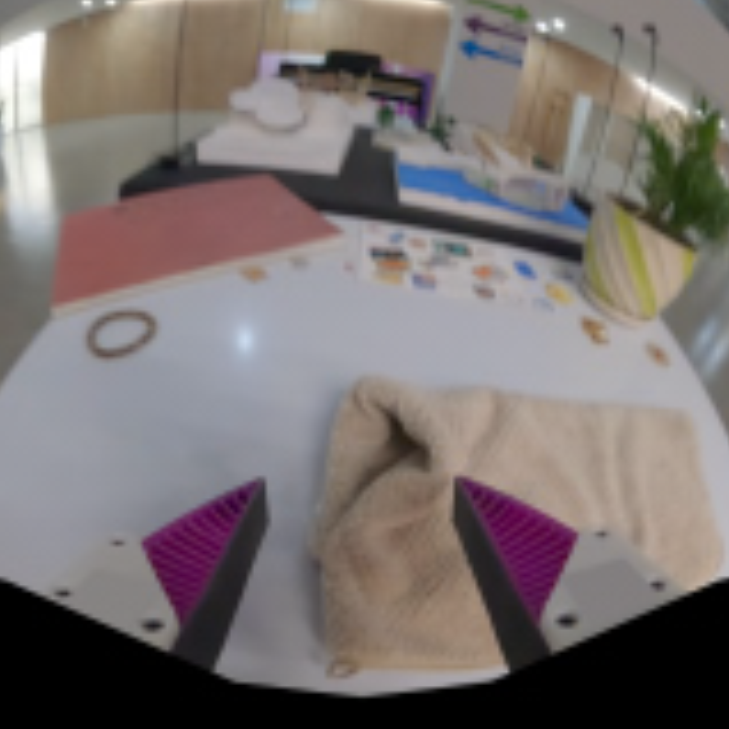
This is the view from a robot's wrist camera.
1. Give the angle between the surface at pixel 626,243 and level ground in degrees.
86
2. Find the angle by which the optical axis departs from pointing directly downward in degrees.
46
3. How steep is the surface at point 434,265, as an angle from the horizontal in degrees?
1
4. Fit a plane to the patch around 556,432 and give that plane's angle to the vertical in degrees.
89
